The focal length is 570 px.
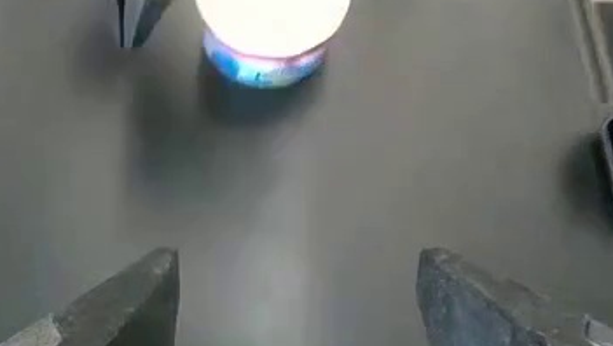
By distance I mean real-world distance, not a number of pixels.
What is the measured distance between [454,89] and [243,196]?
0.151 meters

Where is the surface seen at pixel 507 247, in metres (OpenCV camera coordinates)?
(0.112, 0.042, 0.331)

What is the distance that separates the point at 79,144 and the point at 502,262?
0.247 meters

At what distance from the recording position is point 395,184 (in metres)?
0.334

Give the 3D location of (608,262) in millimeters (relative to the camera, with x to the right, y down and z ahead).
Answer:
(170, 51, 339)

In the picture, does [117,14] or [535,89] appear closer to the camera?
[117,14]

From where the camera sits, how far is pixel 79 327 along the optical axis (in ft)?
0.226

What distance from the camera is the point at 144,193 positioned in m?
0.307

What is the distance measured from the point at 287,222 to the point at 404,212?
0.221ft

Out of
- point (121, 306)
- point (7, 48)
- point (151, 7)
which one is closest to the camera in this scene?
point (121, 306)

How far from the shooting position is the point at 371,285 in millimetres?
310

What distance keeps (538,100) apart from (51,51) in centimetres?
30.4

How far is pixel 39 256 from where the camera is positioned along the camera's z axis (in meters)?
0.286

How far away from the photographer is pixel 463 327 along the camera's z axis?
0.298 ft

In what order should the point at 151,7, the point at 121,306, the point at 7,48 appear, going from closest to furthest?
1. the point at 121,306
2. the point at 151,7
3. the point at 7,48

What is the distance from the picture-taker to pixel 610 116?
0.350 meters

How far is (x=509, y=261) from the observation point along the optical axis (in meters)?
0.329

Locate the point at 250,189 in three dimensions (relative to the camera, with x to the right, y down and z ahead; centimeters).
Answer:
(-3.2, 0.9, 31.8)

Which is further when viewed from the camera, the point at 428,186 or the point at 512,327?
the point at 428,186

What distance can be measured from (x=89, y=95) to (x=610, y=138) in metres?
0.307

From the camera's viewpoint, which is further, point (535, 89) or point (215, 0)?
point (535, 89)

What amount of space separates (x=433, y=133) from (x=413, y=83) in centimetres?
3.6

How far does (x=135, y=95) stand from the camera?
1.071 ft
